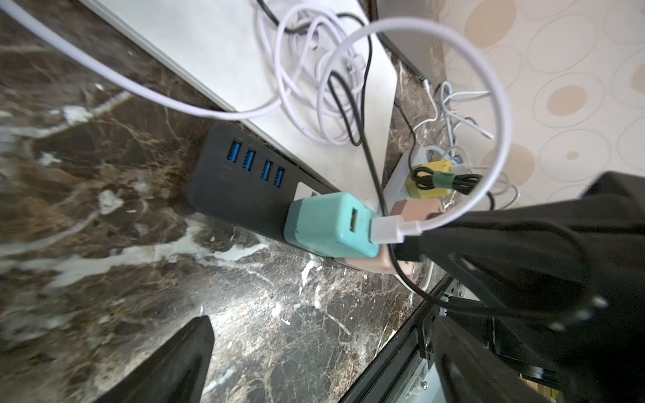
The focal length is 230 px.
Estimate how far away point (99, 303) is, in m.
0.103
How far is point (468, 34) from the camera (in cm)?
58.9
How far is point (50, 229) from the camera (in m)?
0.095
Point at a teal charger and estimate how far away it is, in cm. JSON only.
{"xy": [328, 220], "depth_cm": 12.2}
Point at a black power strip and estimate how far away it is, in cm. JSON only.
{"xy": [245, 186], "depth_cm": 12.8}
